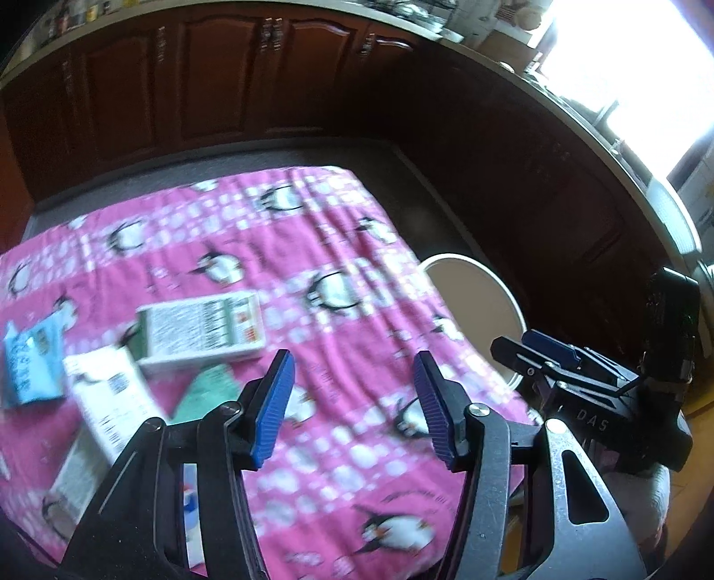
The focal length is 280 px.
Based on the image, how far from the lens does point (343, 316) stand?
0.259 meters

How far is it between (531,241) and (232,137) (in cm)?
138.0

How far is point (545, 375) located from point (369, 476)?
14.8 cm

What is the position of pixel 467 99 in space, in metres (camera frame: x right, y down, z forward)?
(0.524, -0.884, 0.955)

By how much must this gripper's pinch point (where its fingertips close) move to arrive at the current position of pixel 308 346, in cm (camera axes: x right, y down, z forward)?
(-3.9, 1.2, 10.4)

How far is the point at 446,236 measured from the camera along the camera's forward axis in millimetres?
1244

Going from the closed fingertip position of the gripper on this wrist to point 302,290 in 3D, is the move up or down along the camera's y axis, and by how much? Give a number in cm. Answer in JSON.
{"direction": "up", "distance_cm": 3.7}

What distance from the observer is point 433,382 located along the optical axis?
9.4 centimetres

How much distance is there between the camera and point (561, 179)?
74.5cm

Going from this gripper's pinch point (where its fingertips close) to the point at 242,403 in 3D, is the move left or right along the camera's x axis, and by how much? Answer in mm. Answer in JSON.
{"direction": "left", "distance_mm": 35}

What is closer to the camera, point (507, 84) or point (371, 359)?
point (371, 359)

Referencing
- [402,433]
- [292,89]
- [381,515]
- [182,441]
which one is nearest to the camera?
[182,441]

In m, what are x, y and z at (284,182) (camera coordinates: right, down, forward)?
(-0.089, -0.142, 0.328)

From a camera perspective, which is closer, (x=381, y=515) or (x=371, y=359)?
(x=381, y=515)

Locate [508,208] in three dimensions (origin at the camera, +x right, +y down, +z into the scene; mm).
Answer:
(663, -361, 1004)

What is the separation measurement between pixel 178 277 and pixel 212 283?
0.123 feet

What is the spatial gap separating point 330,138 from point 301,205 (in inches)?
48.03

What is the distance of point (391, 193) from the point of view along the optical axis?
4.218ft

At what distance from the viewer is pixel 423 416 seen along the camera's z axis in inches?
8.59

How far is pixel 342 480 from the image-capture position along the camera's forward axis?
17.7cm

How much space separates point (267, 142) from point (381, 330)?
125.4 cm

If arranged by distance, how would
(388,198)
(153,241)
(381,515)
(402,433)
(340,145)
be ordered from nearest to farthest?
(381,515) → (402,433) → (153,241) → (388,198) → (340,145)

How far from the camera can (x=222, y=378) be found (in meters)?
0.169

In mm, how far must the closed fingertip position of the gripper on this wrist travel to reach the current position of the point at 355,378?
108

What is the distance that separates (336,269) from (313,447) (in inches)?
6.83

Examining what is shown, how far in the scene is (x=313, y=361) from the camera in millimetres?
229
